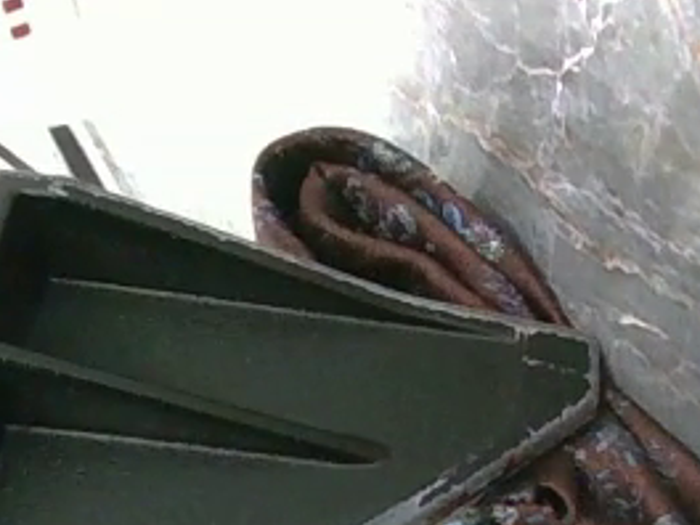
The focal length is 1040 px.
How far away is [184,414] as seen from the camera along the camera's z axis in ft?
0.414

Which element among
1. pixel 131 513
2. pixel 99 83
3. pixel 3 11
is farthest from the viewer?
pixel 99 83

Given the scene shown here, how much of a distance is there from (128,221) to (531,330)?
0.177 ft

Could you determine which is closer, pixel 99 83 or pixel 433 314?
pixel 433 314

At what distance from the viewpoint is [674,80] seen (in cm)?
11.4

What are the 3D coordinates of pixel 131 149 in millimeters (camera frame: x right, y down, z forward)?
(-80, -41, 421)

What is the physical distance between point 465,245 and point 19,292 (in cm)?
6.4

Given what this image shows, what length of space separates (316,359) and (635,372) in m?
0.044

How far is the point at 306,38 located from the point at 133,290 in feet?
0.293

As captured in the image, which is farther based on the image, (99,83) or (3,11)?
(99,83)

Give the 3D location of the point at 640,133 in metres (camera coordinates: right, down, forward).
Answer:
(0.035, -0.015, 0.123)

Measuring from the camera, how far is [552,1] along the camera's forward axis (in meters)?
0.132

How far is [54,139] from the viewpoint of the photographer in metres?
0.537

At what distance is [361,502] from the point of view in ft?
0.412

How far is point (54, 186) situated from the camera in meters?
0.133

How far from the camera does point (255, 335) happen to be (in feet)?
0.455

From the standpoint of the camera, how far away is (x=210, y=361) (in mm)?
135

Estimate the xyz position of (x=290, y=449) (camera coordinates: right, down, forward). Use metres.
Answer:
(-0.007, 0.023, 0.129)

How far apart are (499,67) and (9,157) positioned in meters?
0.420

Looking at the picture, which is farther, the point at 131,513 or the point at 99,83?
the point at 99,83

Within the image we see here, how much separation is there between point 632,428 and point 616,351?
0.011 metres

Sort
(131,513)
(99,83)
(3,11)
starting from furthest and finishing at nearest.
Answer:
(99,83) > (3,11) > (131,513)

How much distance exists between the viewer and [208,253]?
0.449 feet
